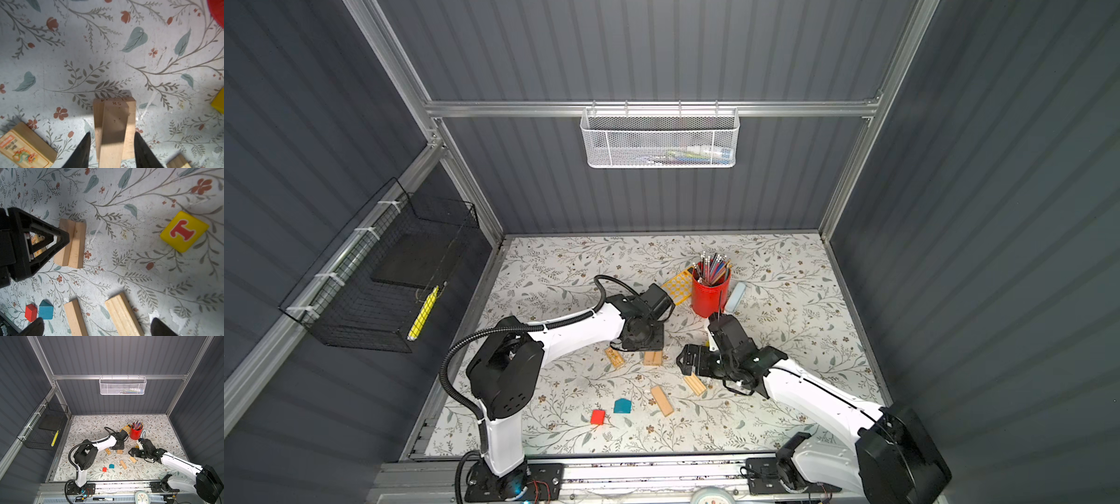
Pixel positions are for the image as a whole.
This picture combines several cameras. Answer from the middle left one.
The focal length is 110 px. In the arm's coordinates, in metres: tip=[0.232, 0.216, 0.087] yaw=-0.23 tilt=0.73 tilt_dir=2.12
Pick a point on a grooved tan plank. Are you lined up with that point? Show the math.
Grooved tan plank: pixel (124, 319)
Spot straight below the gripper: (121, 302)
Gap right in the picture ≈ 0.004 m
Gap up in the picture ≈ -0.022 m
Picture right, in the arm's axes = (cos(yaw), sin(yaw)) = (cos(-0.23), sin(-0.23)) = (0.974, -0.228)
Picture up, in the arm's axes = (-sin(yaw), cos(yaw)) = (0.228, 0.974)
Move = gap right * picture right + gap up * picture up = 0.004 * (0.974, -0.228) + (-0.022) * (0.228, 0.974) = (-0.001, -0.022) m
Goal = tip + move = (0.232, 0.216) + (-0.001, -0.022) = (0.231, 0.194) m
Distance to move = sqrt((-0.001)^2 + (-0.022)^2) = 0.022 m
Lined up (within 0.02 m)? 0.022 >= 0.02, so no
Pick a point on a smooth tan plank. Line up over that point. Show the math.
Smooth tan plank: pixel (77, 323)
Spot straight below the gripper: (121, 302)
Gap right in the picture ≈ -0.082 m
Gap up in the picture ≈ -0.049 m
Picture right, in the arm's axes = (cos(yaw), sin(yaw)) = (cos(-0.23), sin(-0.23)) = (0.974, -0.228)
Picture up, in the arm's axes = (-sin(yaw), cos(yaw)) = (0.228, 0.974)
Move = gap right * picture right + gap up * picture up = -0.082 * (0.974, -0.228) + (-0.049) * (0.228, 0.974) = (-0.091, -0.029) m
Goal = tip + move = (0.232, 0.216) + (-0.091, -0.029) = (0.141, 0.187) m
Distance to move = sqrt((-0.091)^2 + (-0.029)^2) = 0.096 m
Already lined up (within 0.02 m)? 0.096 >= 0.02, so no
